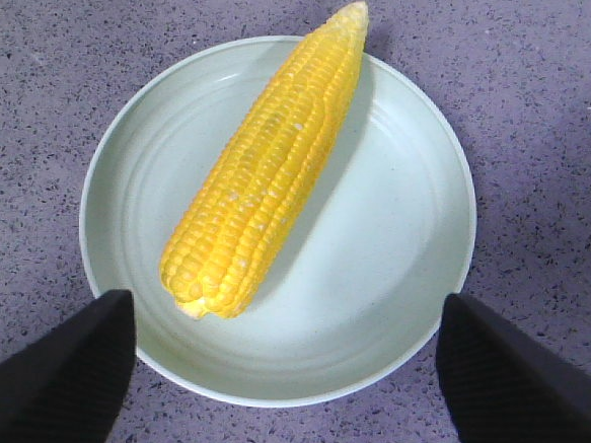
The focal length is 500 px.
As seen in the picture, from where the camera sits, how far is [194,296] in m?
0.215

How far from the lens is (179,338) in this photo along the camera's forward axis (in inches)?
9.54

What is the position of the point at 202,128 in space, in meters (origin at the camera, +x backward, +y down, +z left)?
(-0.284, -0.054, 0.054)

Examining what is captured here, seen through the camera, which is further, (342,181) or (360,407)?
(342,181)

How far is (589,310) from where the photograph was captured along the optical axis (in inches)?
10.18

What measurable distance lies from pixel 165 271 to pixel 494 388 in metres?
0.155

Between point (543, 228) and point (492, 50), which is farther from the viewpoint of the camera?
point (492, 50)

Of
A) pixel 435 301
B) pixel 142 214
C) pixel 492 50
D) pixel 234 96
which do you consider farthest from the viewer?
pixel 492 50

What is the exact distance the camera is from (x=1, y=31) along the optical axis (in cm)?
31.9

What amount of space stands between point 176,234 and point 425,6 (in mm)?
224

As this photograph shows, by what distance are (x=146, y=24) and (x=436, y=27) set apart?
0.187 metres

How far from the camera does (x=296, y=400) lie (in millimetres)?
220

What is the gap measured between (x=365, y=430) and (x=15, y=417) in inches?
7.86

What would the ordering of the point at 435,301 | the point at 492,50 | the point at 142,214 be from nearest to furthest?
the point at 435,301, the point at 142,214, the point at 492,50

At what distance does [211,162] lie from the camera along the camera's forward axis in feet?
0.916

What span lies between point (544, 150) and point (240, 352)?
0.204 m

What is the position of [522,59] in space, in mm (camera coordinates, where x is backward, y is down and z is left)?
(-309, -101, -141)

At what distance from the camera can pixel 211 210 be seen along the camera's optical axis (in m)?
0.220

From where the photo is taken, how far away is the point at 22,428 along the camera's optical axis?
0.072 m

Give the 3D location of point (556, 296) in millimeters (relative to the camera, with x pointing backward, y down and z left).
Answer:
(-261, 38, -134)

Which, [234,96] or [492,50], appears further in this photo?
[492,50]

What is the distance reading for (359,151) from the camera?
28.2 cm

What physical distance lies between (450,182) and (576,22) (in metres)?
0.158
